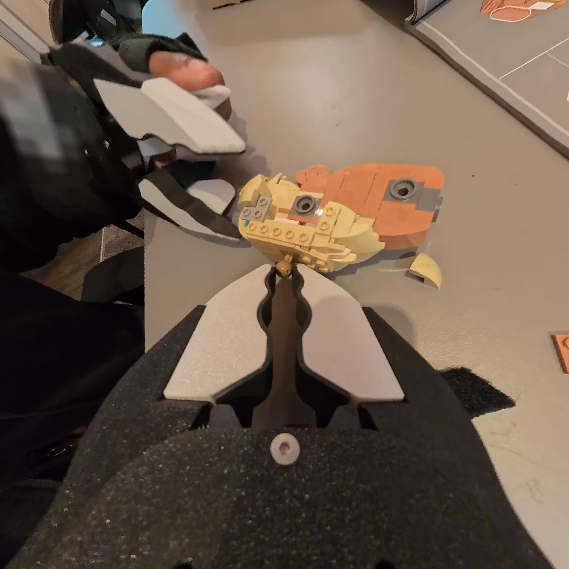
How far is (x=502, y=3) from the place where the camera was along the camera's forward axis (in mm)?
160

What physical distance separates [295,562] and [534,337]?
135 millimetres

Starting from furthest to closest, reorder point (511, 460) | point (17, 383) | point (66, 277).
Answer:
1. point (66, 277)
2. point (17, 383)
3. point (511, 460)

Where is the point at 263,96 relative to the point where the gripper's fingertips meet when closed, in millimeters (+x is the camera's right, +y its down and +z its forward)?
(-22, -187, 105)

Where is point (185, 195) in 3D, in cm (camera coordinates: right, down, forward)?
(-7.7, -6.9, 18.5)

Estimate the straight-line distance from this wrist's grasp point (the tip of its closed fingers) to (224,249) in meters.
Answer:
0.085

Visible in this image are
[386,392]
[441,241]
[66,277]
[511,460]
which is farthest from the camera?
[66,277]

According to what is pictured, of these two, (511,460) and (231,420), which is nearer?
(231,420)

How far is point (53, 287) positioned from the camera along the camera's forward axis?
6.480ft

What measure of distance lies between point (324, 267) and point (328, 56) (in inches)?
8.91

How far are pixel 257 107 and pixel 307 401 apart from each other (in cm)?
28.2

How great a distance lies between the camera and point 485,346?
0.116 meters

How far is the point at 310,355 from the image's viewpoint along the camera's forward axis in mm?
75

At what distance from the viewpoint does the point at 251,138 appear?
0.237m

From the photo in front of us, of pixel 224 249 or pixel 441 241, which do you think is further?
pixel 224 249

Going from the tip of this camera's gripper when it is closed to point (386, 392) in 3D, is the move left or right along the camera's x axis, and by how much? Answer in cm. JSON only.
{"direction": "right", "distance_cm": 2.8}

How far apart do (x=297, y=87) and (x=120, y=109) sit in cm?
16.7

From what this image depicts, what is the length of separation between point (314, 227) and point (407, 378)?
0.083m

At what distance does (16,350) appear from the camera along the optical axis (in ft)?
0.673

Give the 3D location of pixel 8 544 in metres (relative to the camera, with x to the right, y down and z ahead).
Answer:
(-0.192, 0.181, 0.166)

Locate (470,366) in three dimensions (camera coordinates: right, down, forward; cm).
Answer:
(9.0, 4.0, 11.6)

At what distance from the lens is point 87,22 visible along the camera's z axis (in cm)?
39.4

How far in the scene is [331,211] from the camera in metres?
0.117

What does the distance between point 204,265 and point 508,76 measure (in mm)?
244

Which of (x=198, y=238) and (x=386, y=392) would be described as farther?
(x=198, y=238)

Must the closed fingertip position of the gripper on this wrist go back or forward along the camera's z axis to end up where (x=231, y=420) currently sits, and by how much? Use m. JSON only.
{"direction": "back", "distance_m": 0.087}

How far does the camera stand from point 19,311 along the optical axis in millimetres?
220
